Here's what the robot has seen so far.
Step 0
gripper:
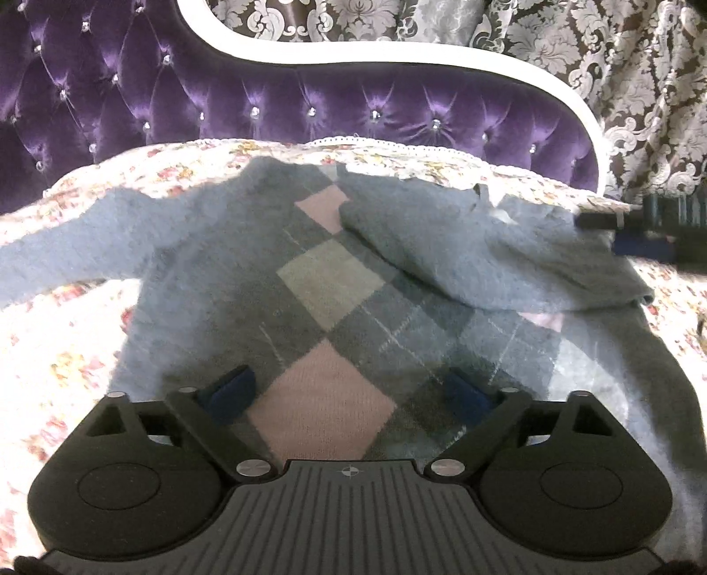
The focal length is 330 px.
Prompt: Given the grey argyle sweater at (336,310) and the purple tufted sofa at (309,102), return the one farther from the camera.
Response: the purple tufted sofa

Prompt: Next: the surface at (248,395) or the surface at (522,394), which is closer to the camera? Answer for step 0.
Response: the surface at (522,394)

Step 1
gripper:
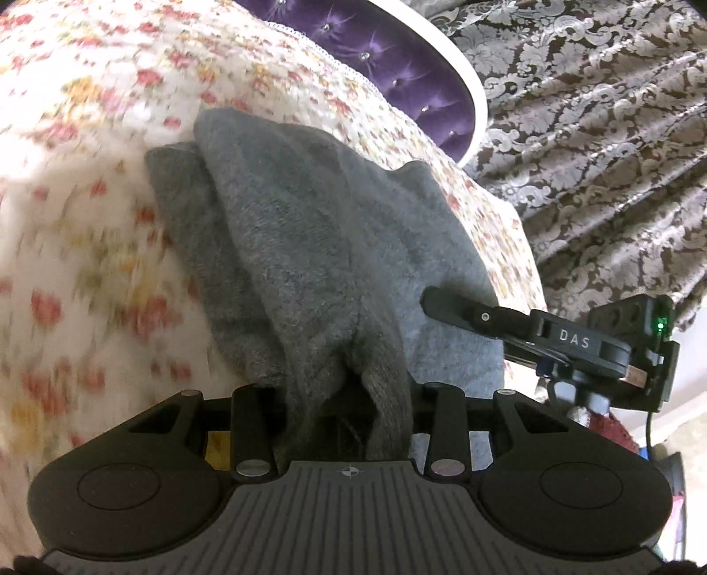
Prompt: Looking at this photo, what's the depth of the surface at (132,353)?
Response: about 11.1 centimetres

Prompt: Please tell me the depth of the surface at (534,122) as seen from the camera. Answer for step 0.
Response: about 41.5 centimetres

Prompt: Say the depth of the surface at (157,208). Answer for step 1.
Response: about 14.2 centimetres

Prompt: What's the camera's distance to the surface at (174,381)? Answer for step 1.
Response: about 11.7 centimetres

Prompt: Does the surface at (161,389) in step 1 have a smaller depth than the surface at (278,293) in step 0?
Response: yes

